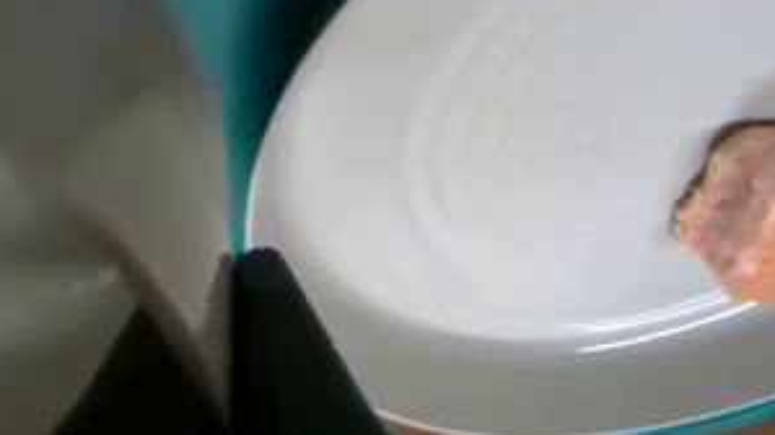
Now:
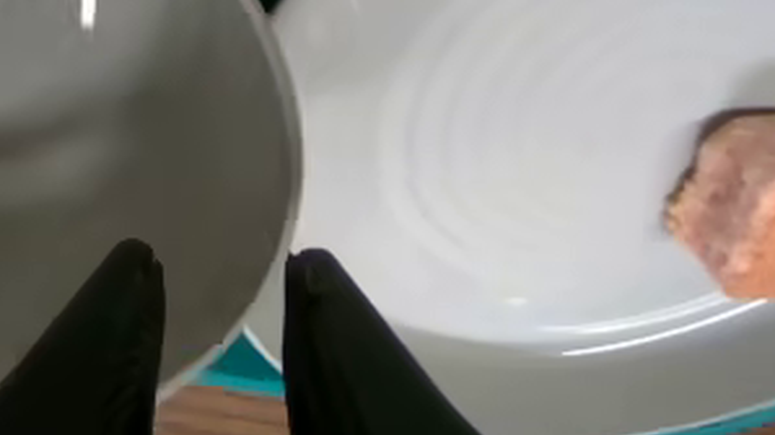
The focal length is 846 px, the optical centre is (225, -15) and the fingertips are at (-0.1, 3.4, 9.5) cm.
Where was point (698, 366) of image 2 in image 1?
[701, 363]
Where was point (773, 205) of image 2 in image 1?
out of view
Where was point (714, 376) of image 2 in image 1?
[715, 373]
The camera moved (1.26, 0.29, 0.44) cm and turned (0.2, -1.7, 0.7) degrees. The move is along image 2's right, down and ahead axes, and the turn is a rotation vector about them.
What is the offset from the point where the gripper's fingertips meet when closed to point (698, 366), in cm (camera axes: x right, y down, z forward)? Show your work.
Match in image 1: (701, 363)
Lens distortion: small
Corrected for the turn = (701, 363) rotated by (-0.2, 1.7, -0.7) degrees = (740, 367)
Shift in x = 740 − 698 = 42 px
Pixels from centre = 740 − 225 = 515 px
Depth = (focal length × move right − pixels from centre × move ahead) ÷ shift = (846 × 1.26 − 515 × 0.44) ÷ 42 = (1065.96 − 226.6) ÷ 42 = 839.36 ÷ 42 = 20.0 cm
Right of the camera ≈ 11.3 cm
Down from the camera ≈ 9.2 cm
From the fingertips = (right, down, depth) − fingertips = (11.3, 9.2, 20.0) − (-0.1, 3.4, 9.5) = (11.4, 5.8, 10.5) cm
Between the fingers? no
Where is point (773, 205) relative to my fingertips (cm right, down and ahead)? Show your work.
Match in image 1: out of view, so can't triangulate
Depth ≈ 15.7 cm
Right of the camera ≈ 10.3 cm
Down from the camera ≈ 4.2 cm
From the fingertips = (right, down, depth) − fingertips = (10.3, 4.2, 15.7) − (-0.1, 3.4, 9.5) = (10.4, 0.8, 6.2) cm
Between the fingers? no
